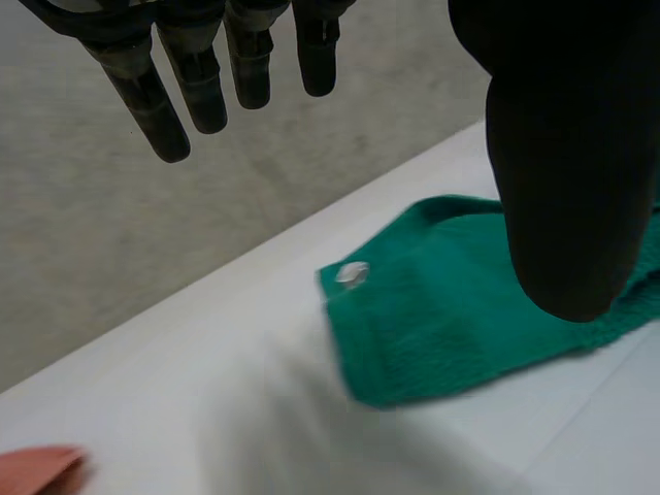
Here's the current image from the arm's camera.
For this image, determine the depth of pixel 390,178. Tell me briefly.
Roughly 27.3 inches.

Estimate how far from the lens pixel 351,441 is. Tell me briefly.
Somewhere near 7.5 inches.

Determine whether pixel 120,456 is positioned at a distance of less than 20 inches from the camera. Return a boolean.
true

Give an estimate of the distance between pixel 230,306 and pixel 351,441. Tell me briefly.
10.7 inches

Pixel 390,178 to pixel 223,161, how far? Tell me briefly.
They're about 10.9 inches apart.

